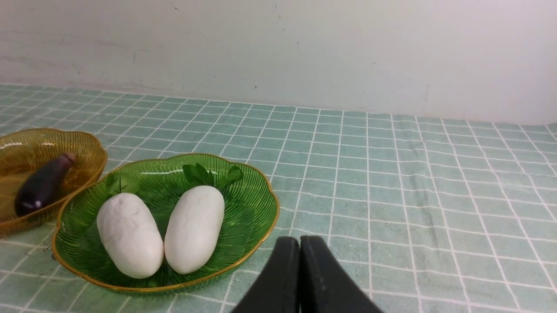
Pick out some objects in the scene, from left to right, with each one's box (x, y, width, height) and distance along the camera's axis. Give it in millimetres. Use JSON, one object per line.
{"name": "brown plate", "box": [0, 128, 107, 109], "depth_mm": 606}
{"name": "dark purple eggplant", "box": [14, 153, 62, 64], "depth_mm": 496}
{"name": "green plate", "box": [52, 153, 227, 141], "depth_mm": 510}
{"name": "white oval vegetable", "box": [97, 193, 67, 86], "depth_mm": 408}
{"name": "white oval vegetable", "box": [164, 186, 61, 88], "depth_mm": 425}

